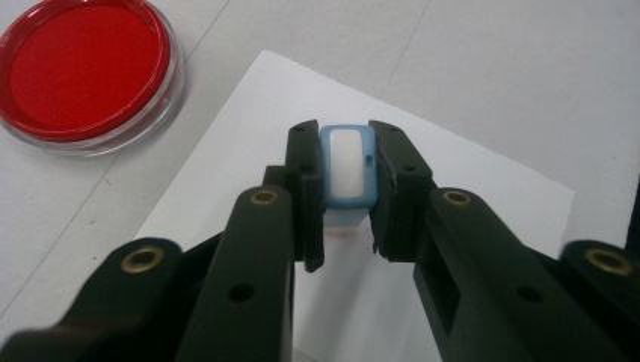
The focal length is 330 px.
Please tell me the depth of the stamp @ (347, 172) as seen from the camera. (Unit: cm) Just the number.
Answer:
10.0
For this image, determine the depth of the paper sheet @ (485, 187). (Unit: cm) Just the number.
Answer:
13.3
distance from camera to pixel (113, 205) in cm? Just the number.
Answer:
13.5
How far from the camera would you say pixel (21, 53) is in cm? Just the number.
Answer:
14.2
Would you say pixel (203, 61) or pixel (319, 284) is farther from the camera?
Answer:
pixel (203, 61)
how far away is pixel (227, 61) from the camera in this shot
(Unit: cm) Just the number.
Answer:
15.4
Find the depth of pixel (264, 128). (Unit: cm) Just the number.
Answer:
14.3
